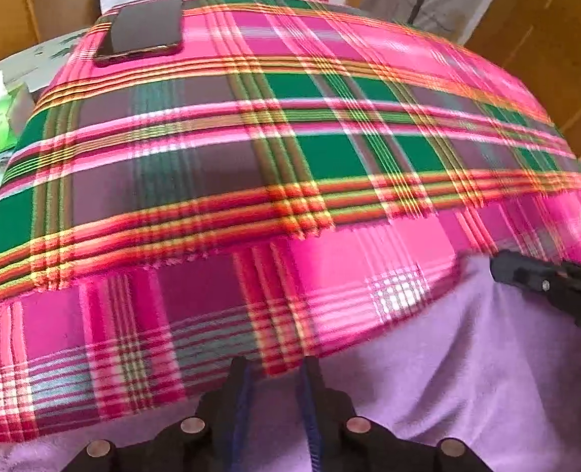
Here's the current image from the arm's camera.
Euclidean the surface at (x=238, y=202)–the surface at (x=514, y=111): 0.440 m.
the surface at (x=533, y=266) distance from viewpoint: 0.143 m.
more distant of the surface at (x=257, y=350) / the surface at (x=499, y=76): The surface at (x=499, y=76).
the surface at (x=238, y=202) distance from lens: 0.159 m.
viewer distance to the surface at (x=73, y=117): 0.165 m.
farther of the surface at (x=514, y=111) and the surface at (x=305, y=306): The surface at (x=514, y=111).
